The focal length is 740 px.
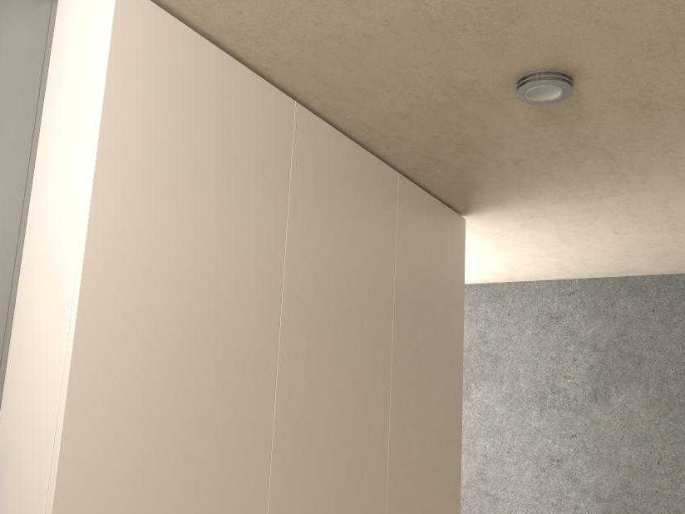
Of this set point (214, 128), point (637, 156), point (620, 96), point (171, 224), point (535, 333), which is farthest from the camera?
point (535, 333)

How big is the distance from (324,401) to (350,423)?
0.20 m

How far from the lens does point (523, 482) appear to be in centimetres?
519

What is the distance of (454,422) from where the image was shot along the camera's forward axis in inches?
140

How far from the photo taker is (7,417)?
67.7 inches

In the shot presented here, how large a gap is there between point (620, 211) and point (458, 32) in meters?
1.94

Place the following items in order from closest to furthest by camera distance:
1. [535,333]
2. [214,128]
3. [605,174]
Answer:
[214,128] < [605,174] < [535,333]

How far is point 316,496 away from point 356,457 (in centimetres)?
29

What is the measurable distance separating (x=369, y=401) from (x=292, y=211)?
0.85m

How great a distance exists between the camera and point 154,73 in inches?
76.6

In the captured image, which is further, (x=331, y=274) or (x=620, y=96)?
(x=331, y=274)

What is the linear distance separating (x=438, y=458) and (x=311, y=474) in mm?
1076

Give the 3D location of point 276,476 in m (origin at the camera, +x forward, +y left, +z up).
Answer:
(2.29, 0.21, -0.68)

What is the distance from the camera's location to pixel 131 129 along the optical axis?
186 centimetres

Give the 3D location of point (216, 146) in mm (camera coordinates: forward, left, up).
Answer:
(2147, 367, 320)

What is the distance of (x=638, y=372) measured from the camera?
496cm

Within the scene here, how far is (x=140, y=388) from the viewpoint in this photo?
5.99ft

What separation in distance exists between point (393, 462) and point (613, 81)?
1.66 m

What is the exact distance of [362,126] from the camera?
9.06ft

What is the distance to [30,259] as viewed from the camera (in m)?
1.80

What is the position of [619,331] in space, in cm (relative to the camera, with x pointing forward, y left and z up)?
(508, -191, -51)

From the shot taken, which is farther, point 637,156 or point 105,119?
point 637,156

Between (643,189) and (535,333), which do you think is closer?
(643,189)
